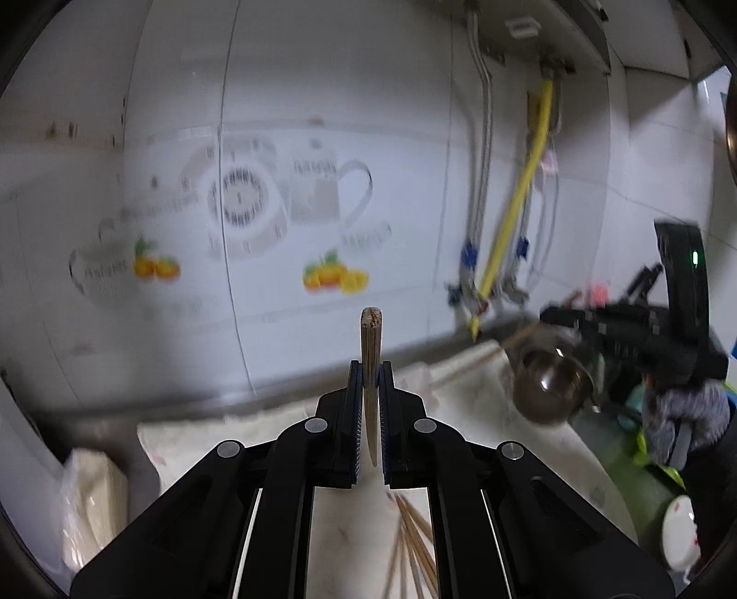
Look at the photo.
Q1. Tell me the distance from the viewpoint to the spot at 288,276.
A1. 36.3 cm

Q2. Between the spot at 547,174 and the spot at 371,216, what's the distance?
A2. 46.3 cm

Q3. How far off is the spot at 236,246 from the spot at 456,70?
A3. 43.6 cm

Q4. Please determine how far apart the spot at 418,67 and the spot at 181,436 are.
A4. 64.6 cm

Q5. What's the range from the camera to the spot at 547,174?
A5. 52.0 cm

